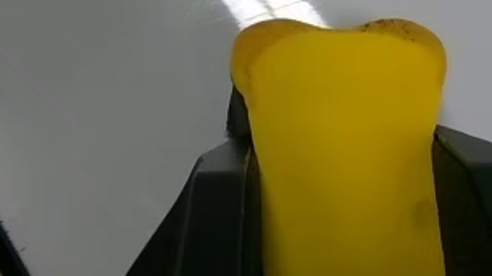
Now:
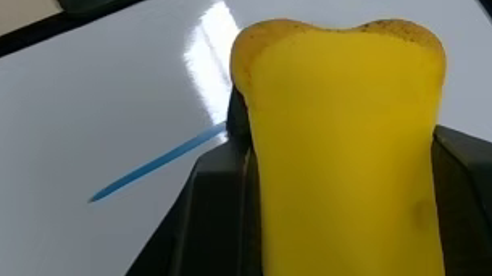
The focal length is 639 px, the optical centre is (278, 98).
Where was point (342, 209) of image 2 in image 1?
moved
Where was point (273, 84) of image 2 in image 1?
moved
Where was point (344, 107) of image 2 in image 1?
moved
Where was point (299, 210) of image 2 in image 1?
moved
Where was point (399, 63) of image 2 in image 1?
moved
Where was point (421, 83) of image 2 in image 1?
moved
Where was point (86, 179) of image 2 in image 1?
out of view
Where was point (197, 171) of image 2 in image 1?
on the gripper
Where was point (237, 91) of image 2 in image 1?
on the gripper
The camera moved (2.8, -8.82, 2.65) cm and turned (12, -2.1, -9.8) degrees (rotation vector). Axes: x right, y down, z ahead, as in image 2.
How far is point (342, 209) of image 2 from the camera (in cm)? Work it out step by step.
Match in image 1: it moved, so can't triangulate
Depth ≈ 8.6 cm
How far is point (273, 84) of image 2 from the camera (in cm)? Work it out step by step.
Match in image 1: it moved, so can't triangulate
Depth ≈ 9.4 cm
